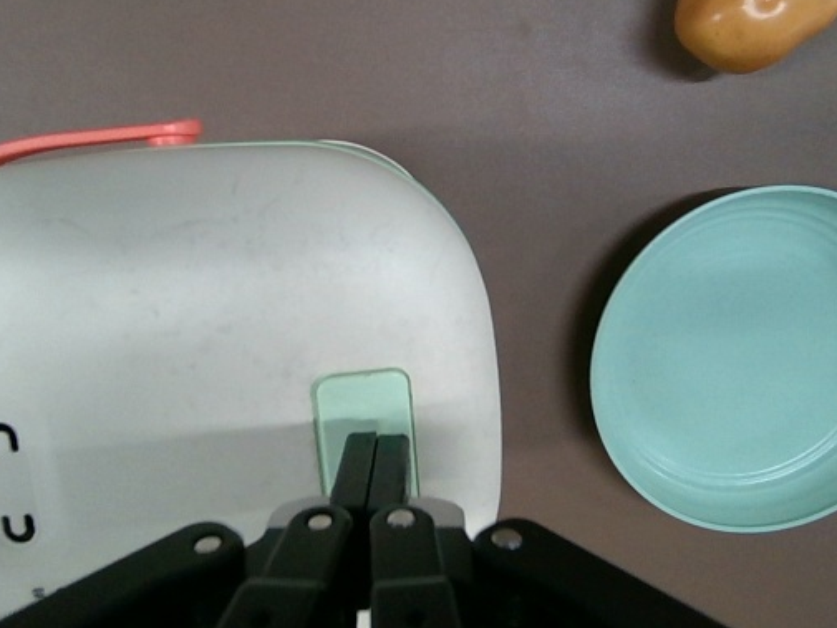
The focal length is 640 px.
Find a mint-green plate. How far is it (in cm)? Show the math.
Pixel: (768, 353)
Opposite edges: (768, 188), (768, 531)
Apparent size = 531 − 188 = 343 px
Physical size ≈ 19.7 cm
Distance = focal length × physical size ÷ apparent size = 640 × 19.7 ÷ 343 = 36.8 cm
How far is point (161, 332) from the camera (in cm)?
16.1
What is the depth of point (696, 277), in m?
0.351
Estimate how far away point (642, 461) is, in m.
0.363
